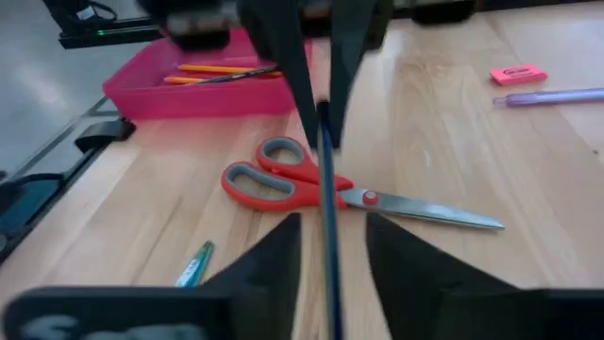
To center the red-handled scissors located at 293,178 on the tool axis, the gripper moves 1.8 cm to the left and 3.1 cm down.
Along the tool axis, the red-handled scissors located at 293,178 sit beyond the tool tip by 11.8 cm.
